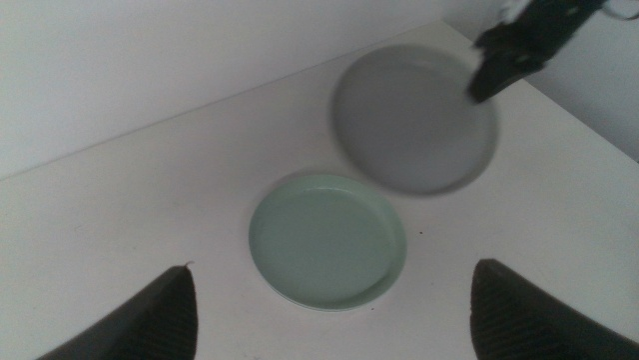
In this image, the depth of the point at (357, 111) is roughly 69.2 cm.
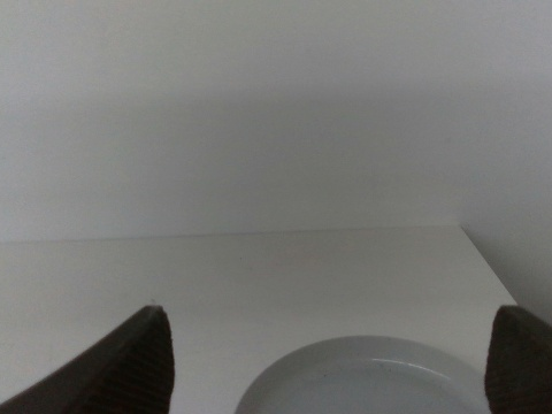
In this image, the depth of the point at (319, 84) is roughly 59.2 cm.
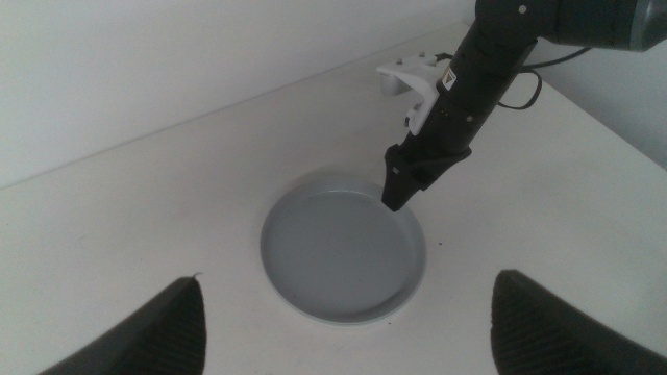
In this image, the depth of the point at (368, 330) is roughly 48.9 cm.
